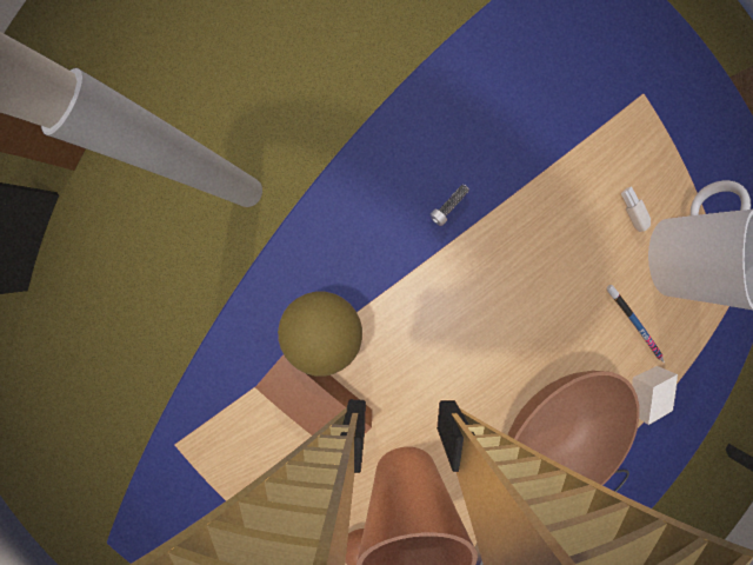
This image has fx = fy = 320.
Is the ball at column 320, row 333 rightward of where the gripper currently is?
nope
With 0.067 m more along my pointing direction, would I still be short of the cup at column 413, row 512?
nope
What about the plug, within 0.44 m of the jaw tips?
yep
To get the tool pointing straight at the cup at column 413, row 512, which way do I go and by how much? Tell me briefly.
Shift it 0.012 m right and 0.086 m down.
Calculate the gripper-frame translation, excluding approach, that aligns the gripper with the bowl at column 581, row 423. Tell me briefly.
Adjust 0.182 m right and 0.085 m down.
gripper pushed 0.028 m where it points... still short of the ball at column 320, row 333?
yep
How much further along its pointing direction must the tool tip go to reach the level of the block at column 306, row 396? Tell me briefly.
About 0.096 m, forward only.
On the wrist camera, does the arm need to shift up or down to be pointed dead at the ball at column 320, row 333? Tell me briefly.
Direction: up.
